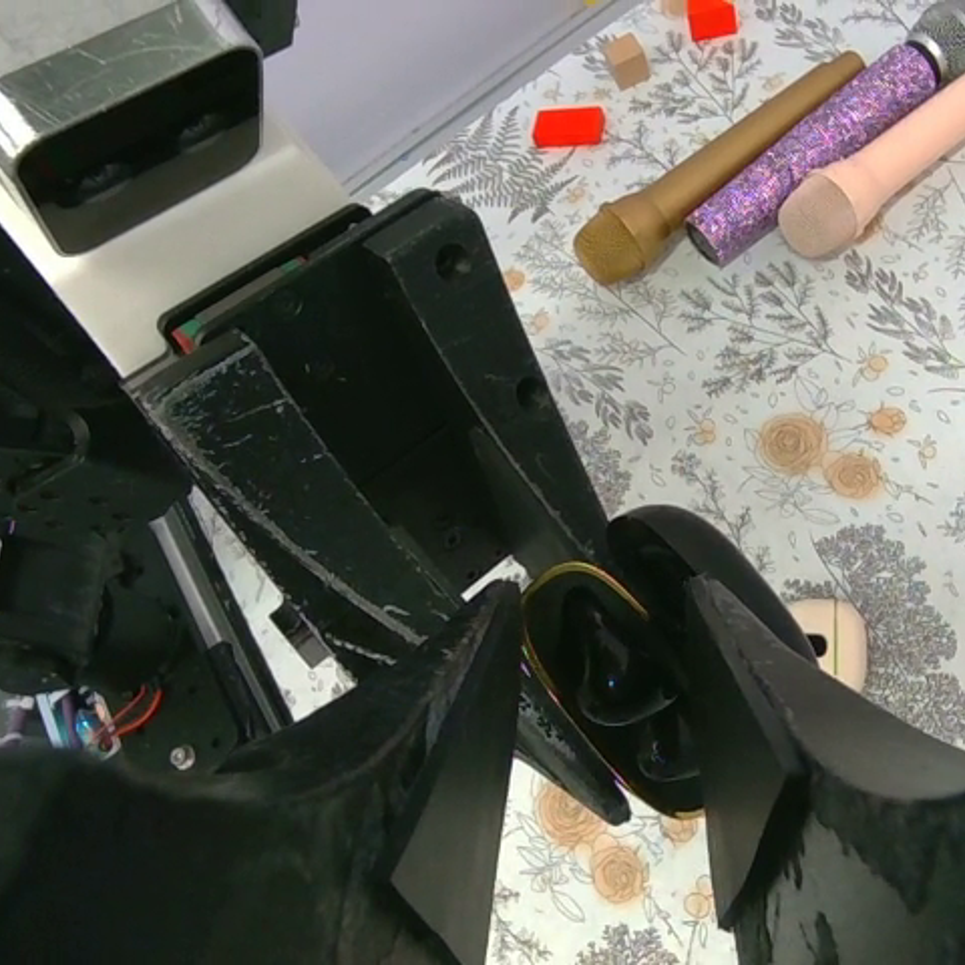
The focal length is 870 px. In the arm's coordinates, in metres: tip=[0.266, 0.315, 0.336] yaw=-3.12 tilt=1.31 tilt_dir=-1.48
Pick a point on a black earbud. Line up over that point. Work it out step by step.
Black earbud: at (626, 694)
Where the gripper would land: (612, 611)
Gap right in the image ≈ 0.002 m
Gap up in the image ≈ -0.014 m
Image right, in the arm's axes = (cos(yaw), sin(yaw)) = (cos(-3.12), sin(-3.12)) = (-1.000, -0.022)
Image up, in the arm's axes = (-sin(yaw), cos(yaw)) = (0.022, -1.000)
Move = gap right × image right + gap up × image up = 0.002 × (-1.000, -0.022) + (-0.014) × (0.022, -1.000) = (-0.002, 0.014) m
Target = tip + move = (0.266, 0.315) + (-0.002, 0.014) = (0.264, 0.329) m
Length of the move = √((-0.002)² + 0.014²) = 0.014 m
Lined up already (within 0.02 m)? 0.014 < 0.02, so yes
